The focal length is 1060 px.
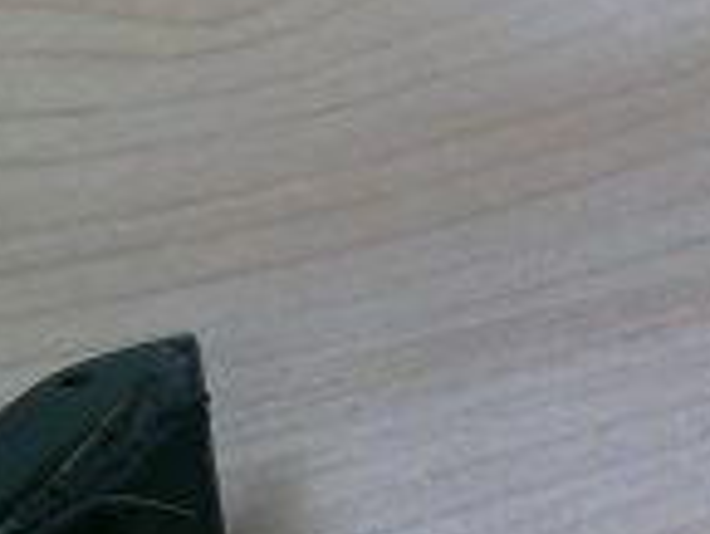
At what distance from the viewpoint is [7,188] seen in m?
0.13

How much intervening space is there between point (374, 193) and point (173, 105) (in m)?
0.03

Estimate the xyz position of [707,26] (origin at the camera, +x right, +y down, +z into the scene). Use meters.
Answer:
(0.041, -0.028, 0.120)

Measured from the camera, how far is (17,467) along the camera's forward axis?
7.4cm

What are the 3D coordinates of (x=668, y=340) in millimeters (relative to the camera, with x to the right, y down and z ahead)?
(31, 7, 102)

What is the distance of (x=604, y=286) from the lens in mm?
106

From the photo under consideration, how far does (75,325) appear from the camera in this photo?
11.7 centimetres

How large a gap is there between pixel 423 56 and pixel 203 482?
0.06 metres

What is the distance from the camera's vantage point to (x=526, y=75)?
0.12 metres

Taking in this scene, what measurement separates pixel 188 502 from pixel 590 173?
0.180 feet

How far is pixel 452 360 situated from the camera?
0.348ft

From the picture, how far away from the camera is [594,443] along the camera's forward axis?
98mm

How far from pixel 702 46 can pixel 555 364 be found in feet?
0.14

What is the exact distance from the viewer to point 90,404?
8.1 centimetres

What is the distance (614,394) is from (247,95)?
0.182ft

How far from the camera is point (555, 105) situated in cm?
11.9

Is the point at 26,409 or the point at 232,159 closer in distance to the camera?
the point at 26,409

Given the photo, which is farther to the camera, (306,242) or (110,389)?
(306,242)

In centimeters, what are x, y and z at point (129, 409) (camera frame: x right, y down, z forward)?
(-1.6, 1.0, 8.1)

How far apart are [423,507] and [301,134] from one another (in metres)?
0.05

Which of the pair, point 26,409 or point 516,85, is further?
point 516,85
